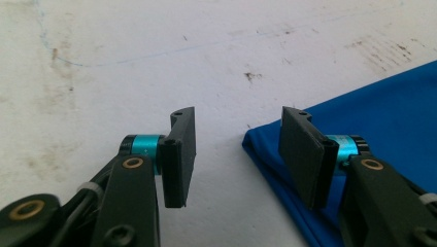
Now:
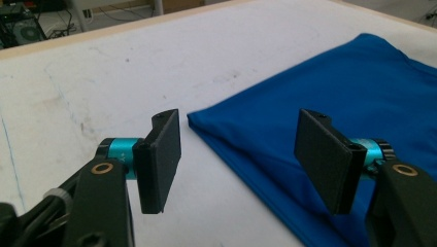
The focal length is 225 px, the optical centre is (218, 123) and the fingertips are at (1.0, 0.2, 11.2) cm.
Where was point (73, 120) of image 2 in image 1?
[43, 41]
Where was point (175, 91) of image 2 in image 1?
[202, 33]
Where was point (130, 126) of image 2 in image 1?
[127, 69]
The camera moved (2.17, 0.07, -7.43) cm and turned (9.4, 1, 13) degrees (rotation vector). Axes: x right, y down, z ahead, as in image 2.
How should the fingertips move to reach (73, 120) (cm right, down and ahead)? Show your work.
Same point in image 1: (43, 41)
Lens distortion: small
Corrected for the turn = (43, 41) rotated by (-9.4, -1, -13) degrees = (32, 120)
Disparity in x = 32 - 73 = -41 px
Pixels from centre = 32 - 218 = -186 px
Depth = (focal length * move right - pixels from centre * move ahead) / disparity = (225 * 2.17 - (-186) * (-7.43)) / (-41) = (488.25 - 1381.98) / (-41) = -893.73 / (-41) = 21.8 cm
Right of the camera: about -14.2 cm
Down from the camera: about -0.3 cm
From the fingertips = (right, down, depth) - fingertips = (-14.2, -0.3, 21.8) - (1.0, 0.2, 11.2) = (-15.2, -0.5, 10.6) cm
Would the fingertips close on that exact spot? no
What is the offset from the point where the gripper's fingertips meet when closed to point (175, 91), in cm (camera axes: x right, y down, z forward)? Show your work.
Same point in image 1: (202, 33)
Lens distortion: small
Corrected for the turn = (202, 33) rotated by (-9.4, -1, -13) degrees = (184, 79)
Disparity in y = 79 - 91 = -12 px
Pixels from centre = 79 - 123 = -44 px
Depth = (focal length * move down - pixels from centre * move ahead) / disparity = (225 * 0.07 - (-44) * (-7.43)) / (-12) = (15.75 - 326.92) / (-12) = -311.17 / (-12) = 25.9 cm
Right of the camera = (x - centre x) * depth / focal length = (175 - 218) * 25.9 / 225 = -4.9 cm
Down from the camera = (y - centre y) * depth / focal length = (91 - 123) * 25.9 / 225 = -3.7 cm
From the fingertips = (right, down, depth) - fingertips = (-4.9, -3.7, 25.9) - (1.0, 0.2, 11.2) = (-5.9, -3.9, 14.7) cm
Would the fingertips close on that exact spot? no
